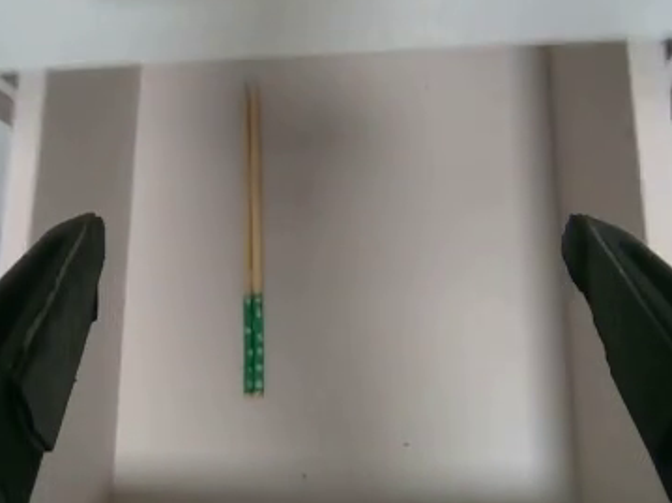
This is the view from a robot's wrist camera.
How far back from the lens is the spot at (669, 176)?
Around 11.2 in.
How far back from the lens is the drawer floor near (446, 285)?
Around 16.4 in.
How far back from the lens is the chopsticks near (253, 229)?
Around 16.9 in.
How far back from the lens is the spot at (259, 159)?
Around 17.2 in.
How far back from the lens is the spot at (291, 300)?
Around 16.6 in.
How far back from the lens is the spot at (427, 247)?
Around 16.4 in.
